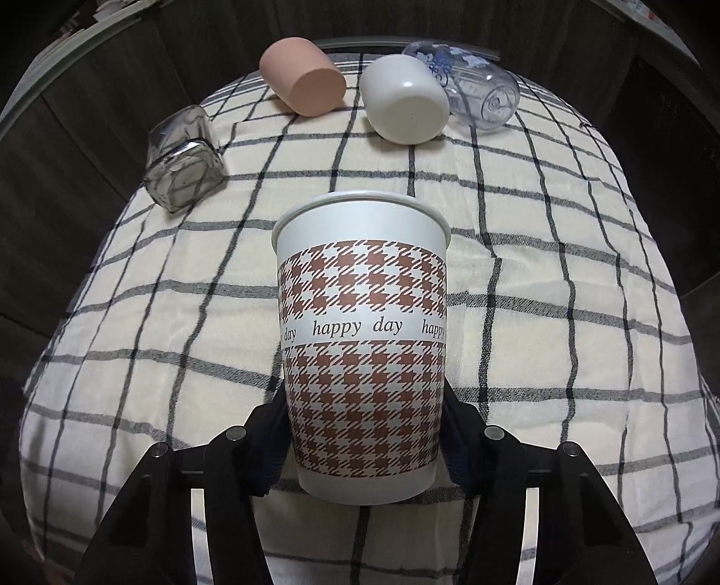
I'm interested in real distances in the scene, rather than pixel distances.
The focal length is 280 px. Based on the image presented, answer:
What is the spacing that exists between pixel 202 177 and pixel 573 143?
378 mm

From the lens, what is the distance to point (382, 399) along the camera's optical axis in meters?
0.07

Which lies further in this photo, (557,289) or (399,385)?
(557,289)

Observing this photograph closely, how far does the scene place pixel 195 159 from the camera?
15.6cm

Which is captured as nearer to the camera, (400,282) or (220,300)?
(400,282)

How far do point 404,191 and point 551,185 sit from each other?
0.13 meters

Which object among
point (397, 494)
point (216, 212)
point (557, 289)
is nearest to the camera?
point (397, 494)

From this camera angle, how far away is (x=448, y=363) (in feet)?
0.45

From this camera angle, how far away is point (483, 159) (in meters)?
0.19

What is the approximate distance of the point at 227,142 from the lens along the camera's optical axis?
0.729ft

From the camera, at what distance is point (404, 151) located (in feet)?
0.65

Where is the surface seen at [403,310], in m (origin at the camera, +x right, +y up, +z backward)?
(0.011, -0.001, -0.080)

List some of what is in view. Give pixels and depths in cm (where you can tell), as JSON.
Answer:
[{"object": "checked cloth", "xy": [563, 315], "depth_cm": 14.0}, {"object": "pink cup", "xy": [304, 81], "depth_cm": 18.1}, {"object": "paper cup", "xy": [362, 342], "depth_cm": 7.7}, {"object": "clear patterned glass", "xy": [477, 86]}, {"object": "grey glass tumbler", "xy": [185, 160]}, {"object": "white cup", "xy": [405, 99], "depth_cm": 15.2}]

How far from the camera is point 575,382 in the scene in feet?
0.41

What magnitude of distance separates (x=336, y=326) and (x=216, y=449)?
53mm

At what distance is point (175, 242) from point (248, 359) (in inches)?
4.81

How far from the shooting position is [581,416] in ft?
0.39

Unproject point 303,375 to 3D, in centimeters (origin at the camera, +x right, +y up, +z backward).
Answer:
(-1.9, -2.0, -8.1)
